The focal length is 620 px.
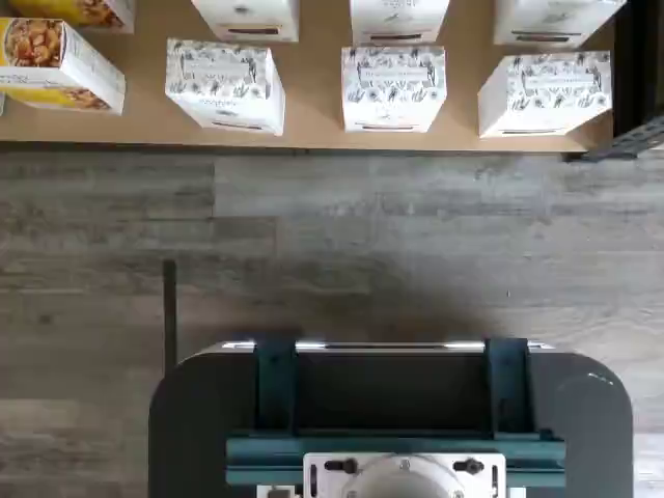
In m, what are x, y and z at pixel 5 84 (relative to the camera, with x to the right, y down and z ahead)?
(-0.427, -0.224, 0.801)

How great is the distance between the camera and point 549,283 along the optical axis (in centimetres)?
98.1

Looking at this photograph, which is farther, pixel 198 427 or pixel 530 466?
pixel 198 427

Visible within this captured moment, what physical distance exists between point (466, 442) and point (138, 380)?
61.2 cm

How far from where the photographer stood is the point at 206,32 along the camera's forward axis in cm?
93.4

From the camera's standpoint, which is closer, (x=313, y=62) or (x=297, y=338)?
(x=313, y=62)

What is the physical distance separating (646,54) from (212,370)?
748mm

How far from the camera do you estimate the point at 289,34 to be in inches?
35.74

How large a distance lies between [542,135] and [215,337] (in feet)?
1.913

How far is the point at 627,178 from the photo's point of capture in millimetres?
981

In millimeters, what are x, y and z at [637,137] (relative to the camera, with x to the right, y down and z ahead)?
(381, -158, 810)

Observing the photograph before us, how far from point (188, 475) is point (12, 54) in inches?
20.39

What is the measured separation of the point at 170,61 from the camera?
2.446 ft

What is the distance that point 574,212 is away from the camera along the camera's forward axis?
982mm

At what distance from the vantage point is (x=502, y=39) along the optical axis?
0.896 metres

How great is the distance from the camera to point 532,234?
0.983 m

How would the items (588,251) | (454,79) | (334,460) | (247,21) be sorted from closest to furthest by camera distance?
(334,460), (247,21), (454,79), (588,251)

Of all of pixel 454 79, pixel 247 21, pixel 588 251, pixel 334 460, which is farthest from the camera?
pixel 588 251

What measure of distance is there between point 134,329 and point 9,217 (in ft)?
0.879

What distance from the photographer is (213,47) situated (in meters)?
0.743

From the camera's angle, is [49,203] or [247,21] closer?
[247,21]

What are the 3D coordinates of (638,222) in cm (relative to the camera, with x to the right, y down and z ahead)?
(46.3, -5.9, 97.9)

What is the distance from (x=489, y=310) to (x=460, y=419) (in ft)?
1.194
